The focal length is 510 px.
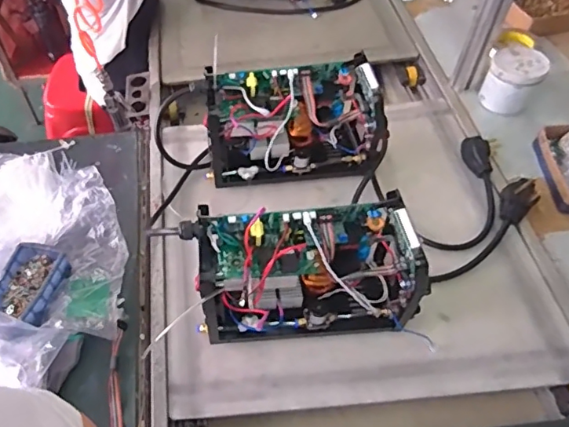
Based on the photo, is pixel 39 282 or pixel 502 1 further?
pixel 502 1

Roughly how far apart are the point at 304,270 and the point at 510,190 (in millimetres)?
449

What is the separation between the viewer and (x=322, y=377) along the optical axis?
0.75 m

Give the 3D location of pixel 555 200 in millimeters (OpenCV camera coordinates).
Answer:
(458, -23, 961)

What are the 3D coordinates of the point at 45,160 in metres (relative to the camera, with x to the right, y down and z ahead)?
(-0.486, -0.108, 0.965)

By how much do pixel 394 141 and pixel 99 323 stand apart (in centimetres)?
66.3

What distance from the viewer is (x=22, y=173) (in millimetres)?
940

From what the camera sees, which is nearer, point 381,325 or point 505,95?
point 381,325

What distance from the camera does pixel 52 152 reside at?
0.98 metres

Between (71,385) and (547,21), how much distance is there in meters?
1.25

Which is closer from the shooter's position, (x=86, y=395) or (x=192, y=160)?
(x=86, y=395)

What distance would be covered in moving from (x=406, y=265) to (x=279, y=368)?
0.769 ft

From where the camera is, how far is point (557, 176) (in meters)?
0.95

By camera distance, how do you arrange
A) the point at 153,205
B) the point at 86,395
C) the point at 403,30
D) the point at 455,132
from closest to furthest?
1. the point at 86,395
2. the point at 153,205
3. the point at 455,132
4. the point at 403,30

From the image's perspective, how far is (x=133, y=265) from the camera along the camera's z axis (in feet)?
2.74

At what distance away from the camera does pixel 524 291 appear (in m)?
0.85

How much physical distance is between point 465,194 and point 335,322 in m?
0.36

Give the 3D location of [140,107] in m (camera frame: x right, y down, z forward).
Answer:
(-0.323, -0.237, 1.097)

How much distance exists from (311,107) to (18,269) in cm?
56.8

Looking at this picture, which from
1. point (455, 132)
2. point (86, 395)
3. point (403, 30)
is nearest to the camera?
point (86, 395)

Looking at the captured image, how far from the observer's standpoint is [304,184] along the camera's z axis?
3.195 feet

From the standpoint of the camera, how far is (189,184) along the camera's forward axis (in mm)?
952

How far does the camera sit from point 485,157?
974 millimetres
